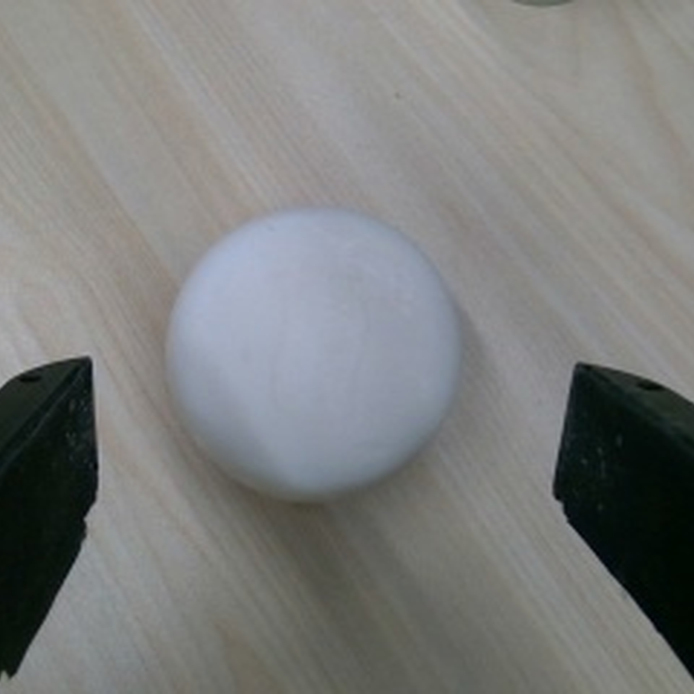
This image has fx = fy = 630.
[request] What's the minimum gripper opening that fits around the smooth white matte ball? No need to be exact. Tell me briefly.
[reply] About 64 millimetres, judging by the image.
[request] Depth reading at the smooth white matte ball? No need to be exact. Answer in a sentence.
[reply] I'd say 131 millimetres.
